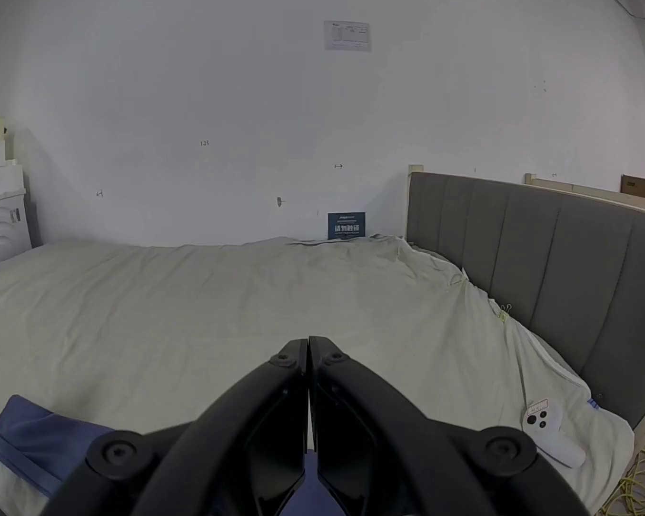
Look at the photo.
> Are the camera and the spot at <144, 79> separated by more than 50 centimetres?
Yes.
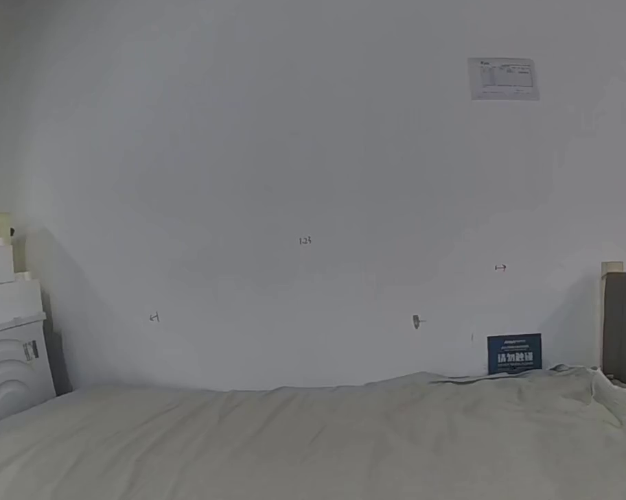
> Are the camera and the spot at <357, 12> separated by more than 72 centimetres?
Yes.
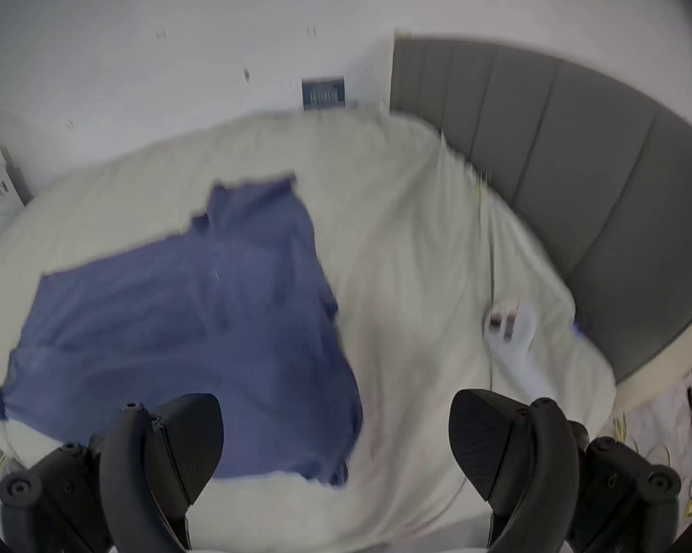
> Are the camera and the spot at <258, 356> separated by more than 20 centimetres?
Yes.
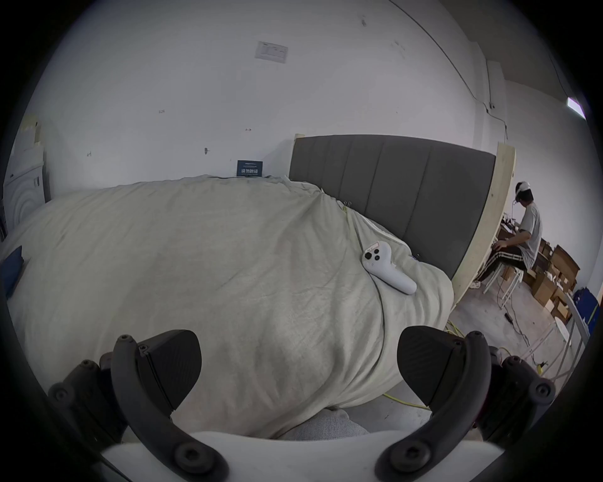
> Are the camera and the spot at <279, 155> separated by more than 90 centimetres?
Yes.
